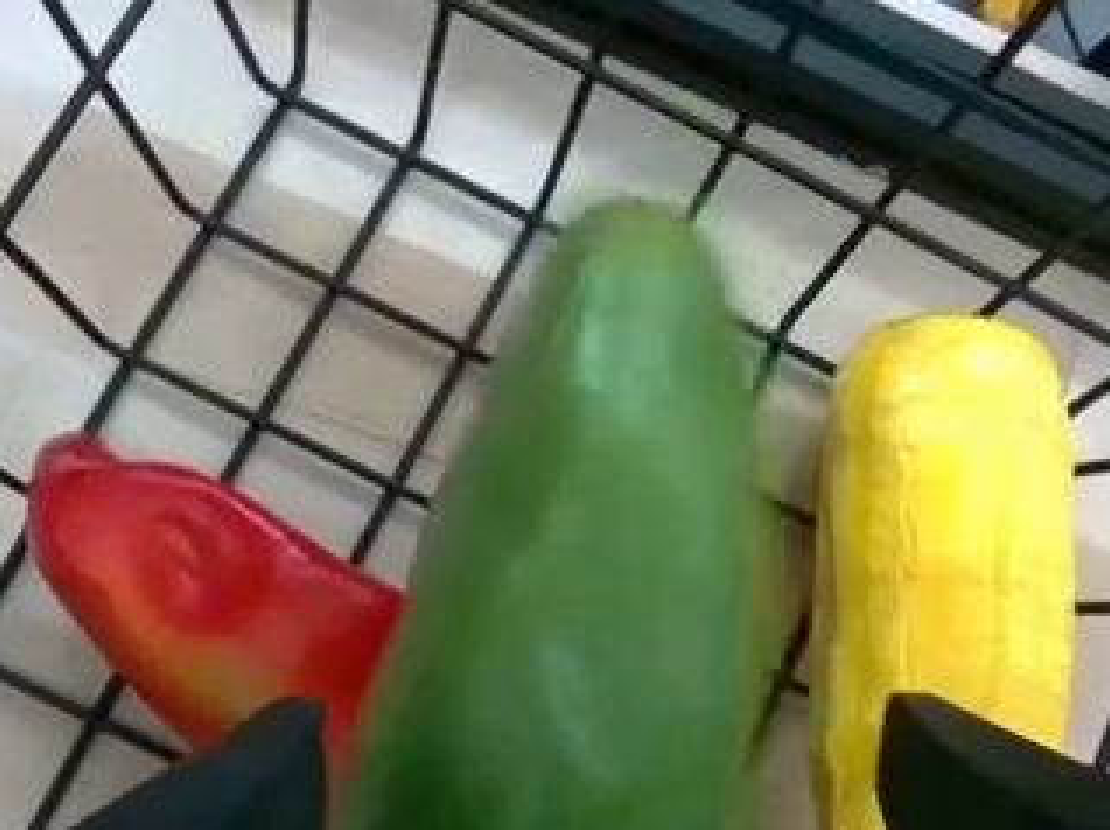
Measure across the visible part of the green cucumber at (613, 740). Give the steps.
Real size: about 4.4 cm
Edge pixels: (375, 682), (749, 774)
Apparent size = sqrt((749 - 375)^2 + (774 - 682)^2) = 385 px
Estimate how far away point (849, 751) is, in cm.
16.3
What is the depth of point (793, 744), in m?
0.20
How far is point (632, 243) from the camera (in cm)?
13.6
